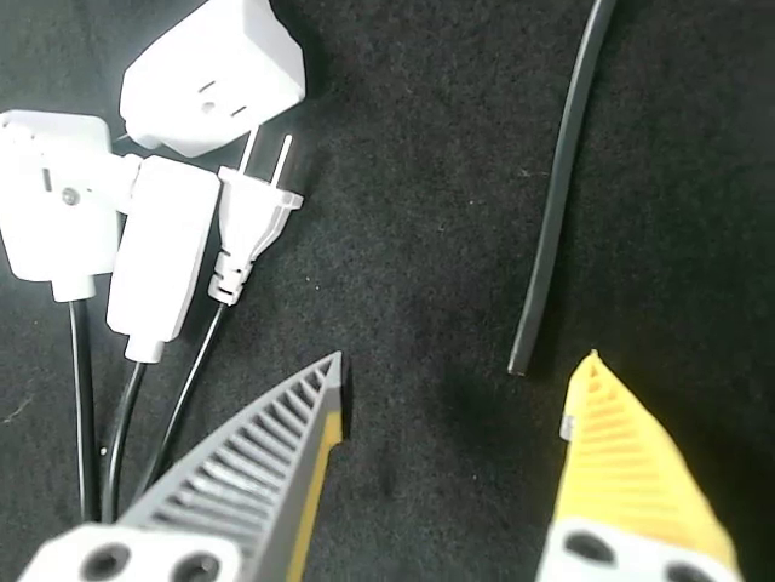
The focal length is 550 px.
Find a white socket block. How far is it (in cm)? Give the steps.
Position in the image: (211, 73)
Edges: (126, 126), (287, 31)
Span in pixels = √((287 − 126)² + (126 − 31)²) = 187 px
True span ≈ 5.7 cm
Depth = focal length × true span ÷ span in pixels = 550 × 5.7 ÷ 187 = 16.8 cm
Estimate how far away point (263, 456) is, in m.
0.092
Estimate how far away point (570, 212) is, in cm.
13.7
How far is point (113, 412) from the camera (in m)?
0.190
